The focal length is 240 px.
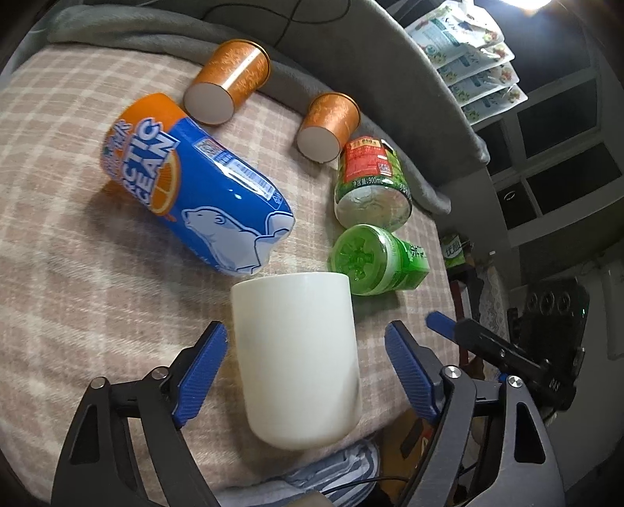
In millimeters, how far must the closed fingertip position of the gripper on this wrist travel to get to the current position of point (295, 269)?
77

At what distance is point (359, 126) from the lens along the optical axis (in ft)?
1.016

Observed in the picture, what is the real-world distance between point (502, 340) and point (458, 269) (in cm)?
75.5

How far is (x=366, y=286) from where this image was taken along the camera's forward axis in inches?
7.81

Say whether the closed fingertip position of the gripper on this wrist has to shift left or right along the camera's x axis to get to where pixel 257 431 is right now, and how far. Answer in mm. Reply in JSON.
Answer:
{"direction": "left", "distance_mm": 26}

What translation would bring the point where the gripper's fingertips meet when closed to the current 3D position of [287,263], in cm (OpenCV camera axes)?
(-1.7, -3.1, 6.8)

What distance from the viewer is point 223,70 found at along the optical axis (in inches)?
5.71

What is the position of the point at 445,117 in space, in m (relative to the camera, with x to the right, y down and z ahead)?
(0.241, -0.248, 0.314)

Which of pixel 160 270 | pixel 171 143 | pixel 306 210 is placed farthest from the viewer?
pixel 306 210

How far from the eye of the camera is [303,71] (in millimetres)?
245

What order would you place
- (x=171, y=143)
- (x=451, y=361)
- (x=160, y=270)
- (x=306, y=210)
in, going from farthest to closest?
(x=451, y=361), (x=306, y=210), (x=160, y=270), (x=171, y=143)

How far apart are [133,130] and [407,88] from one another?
363 mm

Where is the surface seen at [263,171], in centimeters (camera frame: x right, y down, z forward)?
(-4.2, -8.3, 21.3)

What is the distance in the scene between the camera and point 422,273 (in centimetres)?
25.1

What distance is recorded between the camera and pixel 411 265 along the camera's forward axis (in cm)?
22.6

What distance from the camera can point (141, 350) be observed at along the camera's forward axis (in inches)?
4.18

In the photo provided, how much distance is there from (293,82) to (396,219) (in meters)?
0.210

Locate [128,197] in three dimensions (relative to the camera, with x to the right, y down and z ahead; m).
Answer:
(-0.120, -0.042, 0.124)

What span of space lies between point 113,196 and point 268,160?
0.150 meters

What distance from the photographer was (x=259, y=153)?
21.7 centimetres

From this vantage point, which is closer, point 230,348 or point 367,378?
point 230,348

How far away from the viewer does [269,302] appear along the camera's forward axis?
107 millimetres

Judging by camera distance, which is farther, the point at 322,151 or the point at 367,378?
the point at 322,151

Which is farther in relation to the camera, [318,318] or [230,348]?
[230,348]

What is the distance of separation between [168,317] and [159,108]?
121mm

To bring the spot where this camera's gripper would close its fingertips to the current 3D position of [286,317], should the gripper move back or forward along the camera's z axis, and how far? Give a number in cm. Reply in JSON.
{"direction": "back", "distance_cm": 2.6}

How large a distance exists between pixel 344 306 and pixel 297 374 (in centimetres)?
4.2
